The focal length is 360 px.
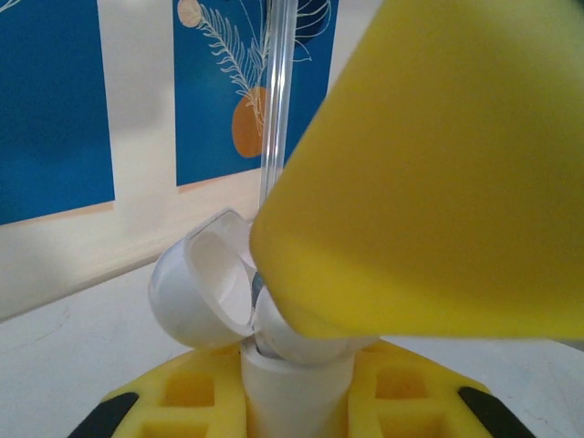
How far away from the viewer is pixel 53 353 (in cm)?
45.0

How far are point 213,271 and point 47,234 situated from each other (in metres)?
0.584

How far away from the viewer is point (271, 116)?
2.805 feet

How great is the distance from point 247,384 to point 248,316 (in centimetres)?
1.2

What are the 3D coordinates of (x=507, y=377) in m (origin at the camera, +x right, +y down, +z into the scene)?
(0.295, 0.220, 0.488)

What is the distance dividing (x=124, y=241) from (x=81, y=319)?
16.8 centimetres

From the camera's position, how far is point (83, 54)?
50.2cm

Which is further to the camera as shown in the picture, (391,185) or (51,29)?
(51,29)

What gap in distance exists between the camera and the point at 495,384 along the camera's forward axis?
47.3 centimetres

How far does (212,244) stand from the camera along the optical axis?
7.4 centimetres

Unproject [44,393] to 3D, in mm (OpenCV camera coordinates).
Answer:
(-277, 197, 396)

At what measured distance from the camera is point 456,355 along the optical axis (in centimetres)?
51.8

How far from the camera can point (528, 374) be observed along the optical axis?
498 millimetres

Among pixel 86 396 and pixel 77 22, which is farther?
pixel 77 22

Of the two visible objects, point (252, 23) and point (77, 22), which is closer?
point (77, 22)

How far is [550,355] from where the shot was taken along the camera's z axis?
53.9 cm

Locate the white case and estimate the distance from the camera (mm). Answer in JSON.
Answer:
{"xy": [198, 292], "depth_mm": 55}

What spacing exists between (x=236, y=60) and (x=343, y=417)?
771 mm
